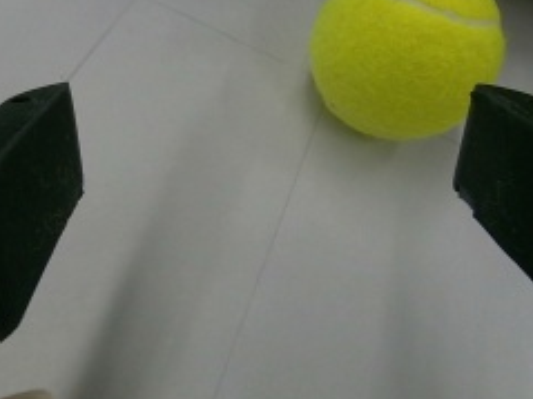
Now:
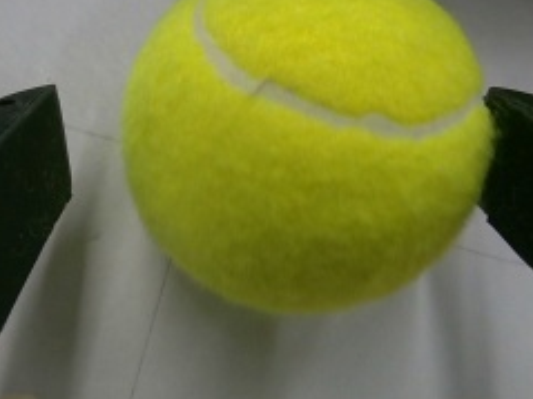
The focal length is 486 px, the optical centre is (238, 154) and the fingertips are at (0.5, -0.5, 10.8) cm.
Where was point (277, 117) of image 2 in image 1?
[407, 8]
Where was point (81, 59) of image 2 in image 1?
[267, 20]
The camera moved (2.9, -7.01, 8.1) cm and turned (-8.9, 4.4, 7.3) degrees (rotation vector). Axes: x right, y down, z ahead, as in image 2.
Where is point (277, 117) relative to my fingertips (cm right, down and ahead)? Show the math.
Same point in image 1: (407, 8)
Lens distortion: small
Without the rotation = (407, 8) rotated by (8.9, -4.4, -7.3) degrees = (350, -94)
Disparity in y = -94 - 117 = -211 px
Pixels from centre = -94 - 154 = -248 px
Depth = (focal length · move down - pixels from centre · move ahead) / disparity = (486 · (-7.01) - (-248) · 8.1) / (-211) = (-3406.86 - (-2008.8)) / (-211) = -1398.06 / (-211) = 6.6 cm
Right of the camera = (x - centre x) · depth / focal length = (277 - 238) · 6.6 / 486 = 0.5 cm
Down from the camera = (y - centre y) · depth / focal length = (117 - 154) · 6.6 / 486 = -0.5 cm
From the fingertips = (right, down, depth) - fingertips = (0.5, -0.5, 6.6) - (0.5, -0.5, 10.8) = (0.0, 0.0, -4.2) cm
Would the fingertips close on that exact spot? maybe
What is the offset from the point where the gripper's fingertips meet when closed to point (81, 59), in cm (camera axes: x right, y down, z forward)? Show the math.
Same point in image 1: (267, 20)
Lens distortion: small
Without the rotation = (267, 20) rotated by (8.9, -4.4, -7.3) degrees = (207, -66)
Disparity in x = 207 - 81 = 126 px
Pixels from centre = 207 - 238 = -31 px
Depth = (focal length · move right - pixels from centre · move ahead) / disparity = (486 · 2.9 - (-31) · 8.1) / 126 = (1409.4 - (-251.1)) / 126 = 1660.5 / 126 = 13.2 cm
Right of the camera = (x - centre x) · depth / focal length = (81 - 238) · 13.2 / 486 = -4.3 cm
Down from the camera = (y - centre y) · depth / focal length = (59 - 154) · 13.2 / 486 = -2.6 cm
From the fingertips = (right, down, depth) - fingertips = (-4.3, -2.6, 13.2) - (0.5, -0.5, 10.8) = (-4.8, -2.1, 2.4) cm
Would the fingertips close on that exact spot? no
